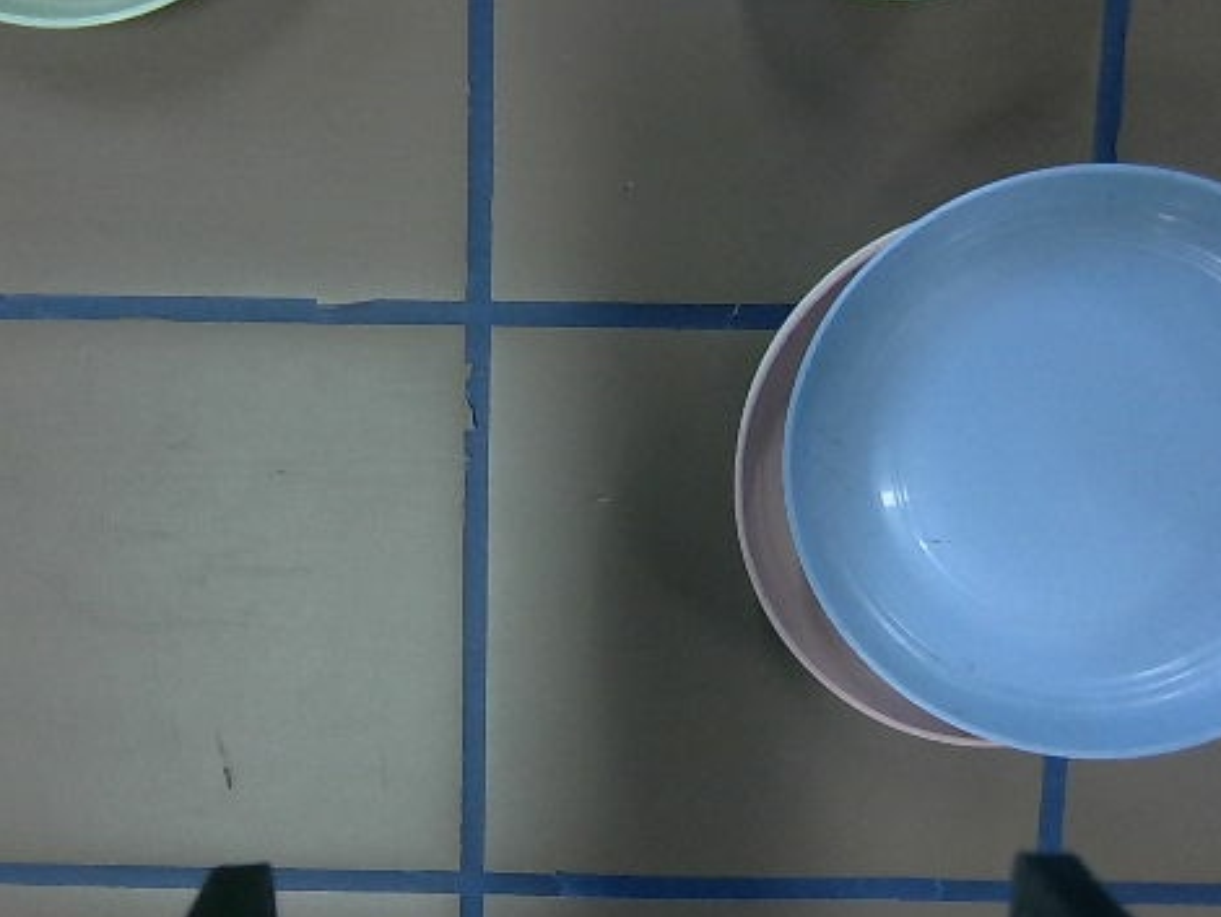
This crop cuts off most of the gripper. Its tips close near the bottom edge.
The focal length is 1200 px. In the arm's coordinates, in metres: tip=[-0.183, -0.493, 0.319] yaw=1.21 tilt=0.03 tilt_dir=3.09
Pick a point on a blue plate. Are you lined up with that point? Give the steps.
Blue plate: pixel (1074, 437)
Spot straight below the gripper: (585, 523)
Gap right in the image ~ 0.171 m
Gap up in the image ~ 0.036 m
Image right, in the arm's axes = (cos(yaw), sin(yaw)) = (cos(1.21), sin(1.21)) = (0.353, 0.936)
Image up, in the arm's axes = (-sin(yaw), cos(yaw)) = (-0.936, 0.353)
Move = gap right * image right + gap up * image up = 0.171 * (0.353, 0.936) + 0.036 * (-0.936, 0.353) = (0.027, 0.173) m
Goal = tip + move = (-0.183, -0.493) + (0.027, 0.173) = (-0.156, -0.320) m
Distance to move = sqrt(0.027**2 + 0.173**2) = 0.175 m
Lined up (within 0.02 m)? 0.175 >= 0.02, so no
